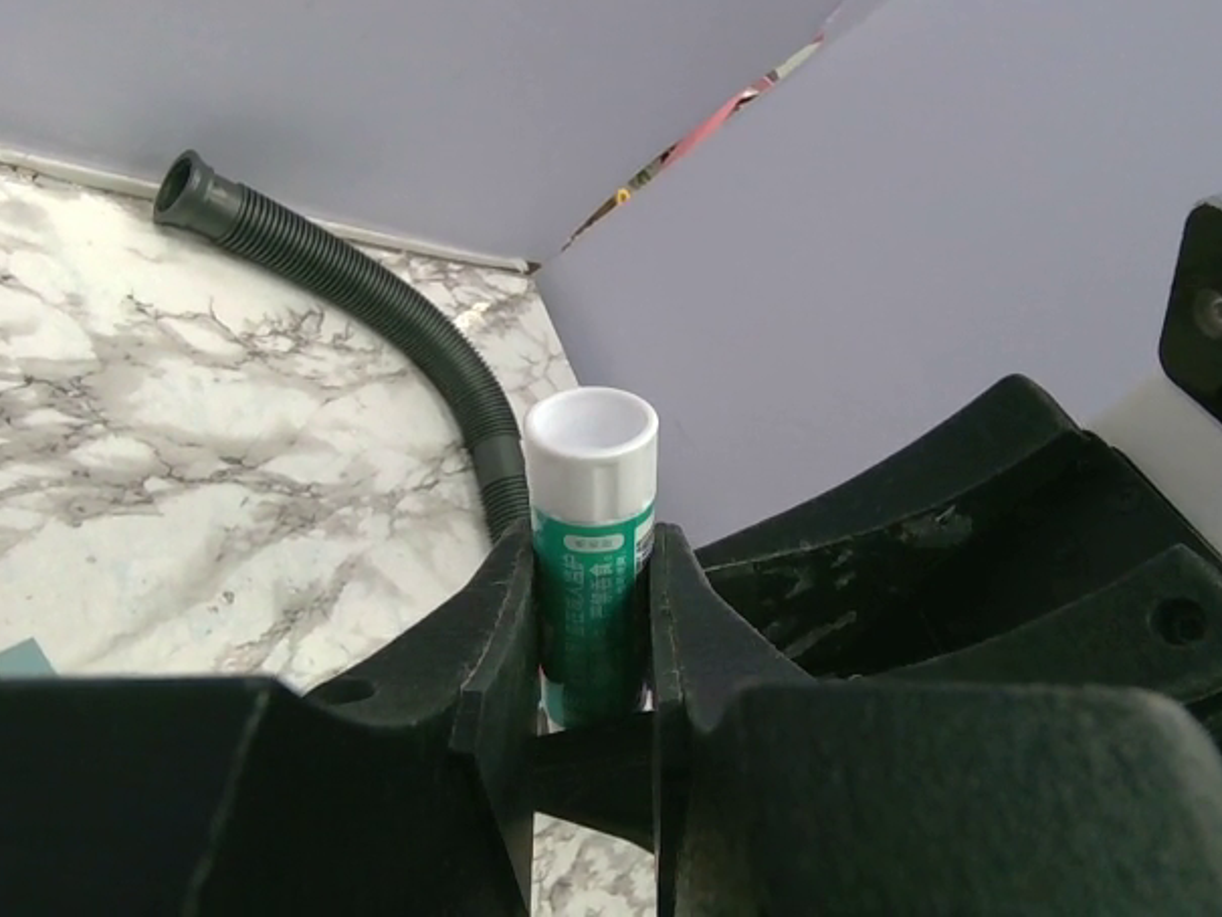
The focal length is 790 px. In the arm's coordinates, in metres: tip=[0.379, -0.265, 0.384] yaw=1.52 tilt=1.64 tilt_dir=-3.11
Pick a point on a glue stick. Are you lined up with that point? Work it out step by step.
Glue stick: pixel (586, 437)
Where the gripper would land if it went straight down: left of the image
Error right in the image ≈ -0.029 m (measured parallel to the ground, though from here the point appears right of the landing spot)
Error up in the image ≈ -0.013 m
Image right, in the arm's axes = (cos(yaw), sin(yaw)) = (cos(1.52), sin(1.52)) = (0.051, 0.999)
Image up, in the arm's axes = (-sin(yaw), cos(yaw)) = (-0.999, 0.051)
Move = error right × image right + error up × image up = -0.029 × (0.051, 0.999) + (-0.013) × (-0.999, 0.051) = (0.012, -0.030) m
Target = tip + move = (0.379, -0.265) + (0.012, -0.030) = (0.391, -0.295) m
Distance to move = √(0.012² + (-0.030)²) = 0.032 m
Lined up (within 0.02 m)? 0.032 ≥ 0.02, so no
